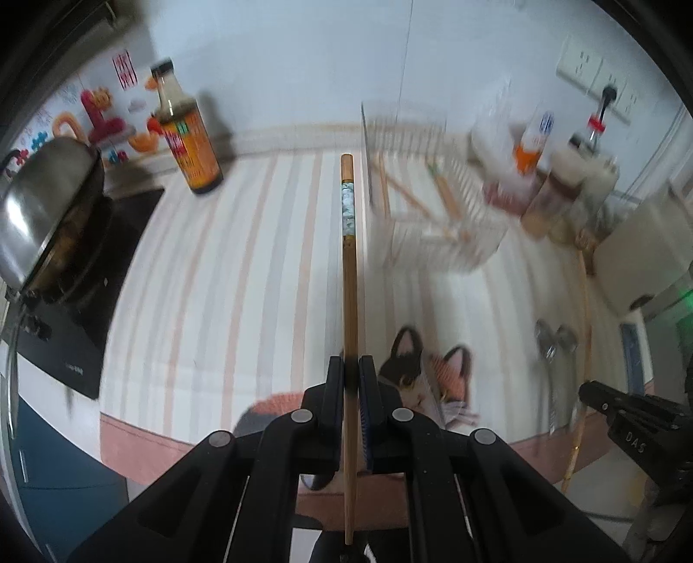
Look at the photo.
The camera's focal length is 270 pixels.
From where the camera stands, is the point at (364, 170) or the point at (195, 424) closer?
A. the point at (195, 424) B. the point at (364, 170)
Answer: A
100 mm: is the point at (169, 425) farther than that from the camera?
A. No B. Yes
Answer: B
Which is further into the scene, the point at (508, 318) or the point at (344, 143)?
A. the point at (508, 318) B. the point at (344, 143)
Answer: B
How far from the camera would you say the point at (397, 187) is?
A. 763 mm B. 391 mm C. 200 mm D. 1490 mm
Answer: B
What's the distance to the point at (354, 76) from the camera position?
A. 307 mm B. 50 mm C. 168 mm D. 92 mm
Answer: A
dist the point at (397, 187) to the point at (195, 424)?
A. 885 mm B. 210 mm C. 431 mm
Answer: C
